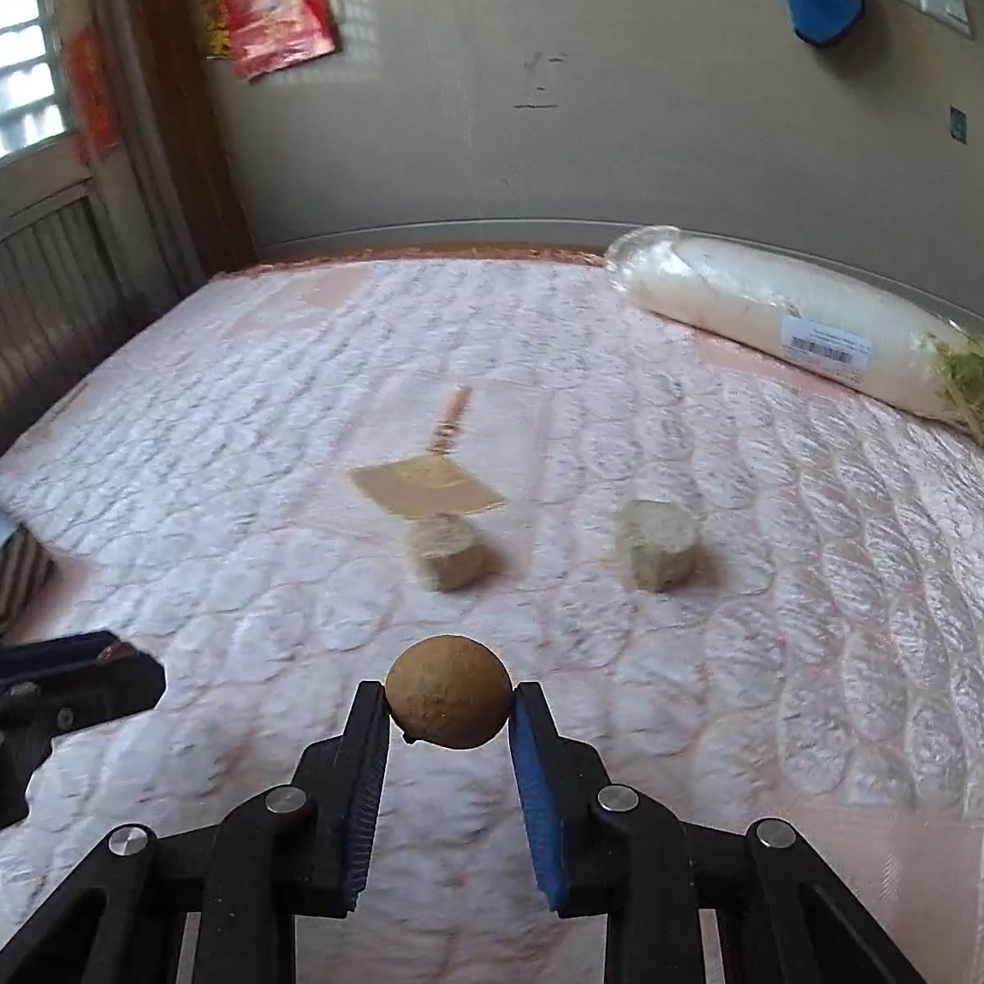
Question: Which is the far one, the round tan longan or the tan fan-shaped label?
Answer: tan fan-shaped label

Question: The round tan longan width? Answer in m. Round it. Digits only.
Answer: 0.03

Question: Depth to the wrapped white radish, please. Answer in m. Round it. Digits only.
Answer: 0.23

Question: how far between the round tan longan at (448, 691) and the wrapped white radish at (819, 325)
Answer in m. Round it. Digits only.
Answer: 0.30

